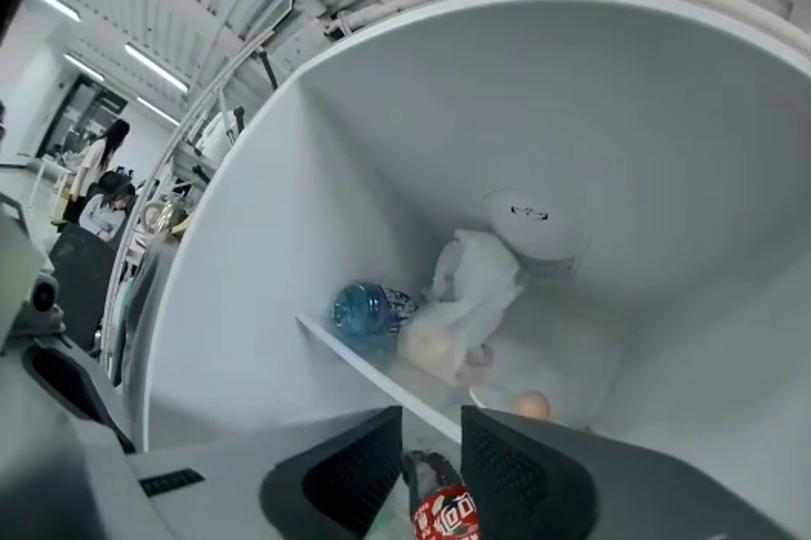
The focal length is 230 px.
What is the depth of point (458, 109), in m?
0.137
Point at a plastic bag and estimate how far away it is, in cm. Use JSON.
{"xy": [476, 276], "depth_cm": 26.5}
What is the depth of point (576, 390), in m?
0.347
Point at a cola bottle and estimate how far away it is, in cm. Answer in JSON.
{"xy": [443, 505], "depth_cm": 20.8}
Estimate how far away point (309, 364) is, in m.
0.310
